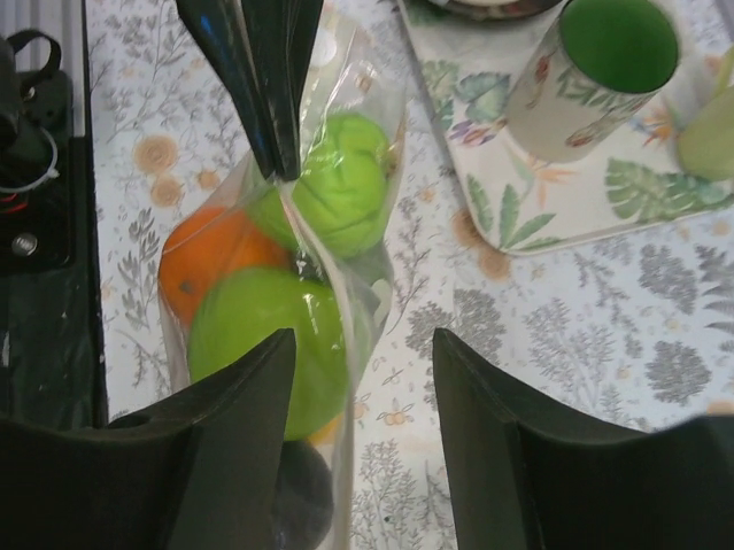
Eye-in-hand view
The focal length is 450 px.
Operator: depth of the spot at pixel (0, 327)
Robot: 0.367m
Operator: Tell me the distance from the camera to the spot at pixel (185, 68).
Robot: 0.446m
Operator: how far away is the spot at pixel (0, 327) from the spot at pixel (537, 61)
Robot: 0.502m
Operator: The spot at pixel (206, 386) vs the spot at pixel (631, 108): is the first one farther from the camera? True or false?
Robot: False
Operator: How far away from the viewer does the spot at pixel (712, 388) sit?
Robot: 0.407m
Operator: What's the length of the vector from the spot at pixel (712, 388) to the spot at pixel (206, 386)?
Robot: 0.477m
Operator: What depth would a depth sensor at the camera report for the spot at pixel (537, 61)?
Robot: 0.385m
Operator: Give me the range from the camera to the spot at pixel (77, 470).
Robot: 0.043m
